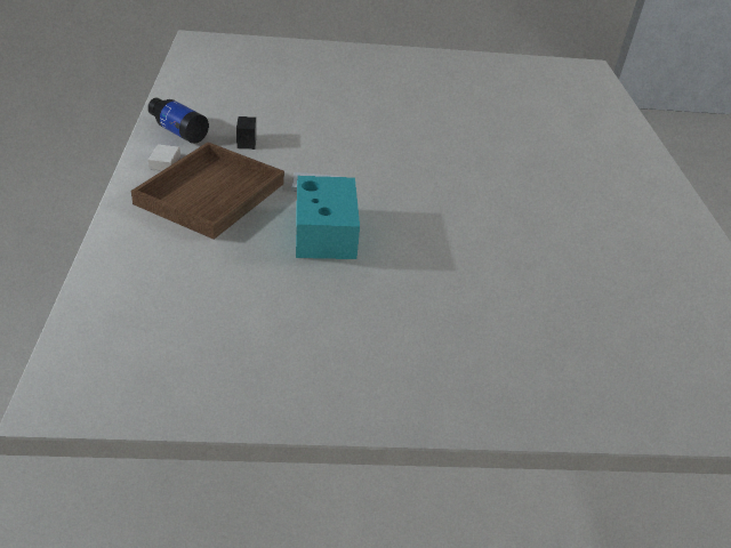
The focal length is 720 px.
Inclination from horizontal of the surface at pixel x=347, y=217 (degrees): 0
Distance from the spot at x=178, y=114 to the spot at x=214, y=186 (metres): 0.163
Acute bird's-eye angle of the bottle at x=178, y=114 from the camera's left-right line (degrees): 39
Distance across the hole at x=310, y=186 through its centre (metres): 0.026
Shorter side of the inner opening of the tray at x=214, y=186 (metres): 0.129
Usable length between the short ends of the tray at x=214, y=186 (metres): 0.157
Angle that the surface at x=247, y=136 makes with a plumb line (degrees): 0
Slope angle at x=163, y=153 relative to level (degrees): 0
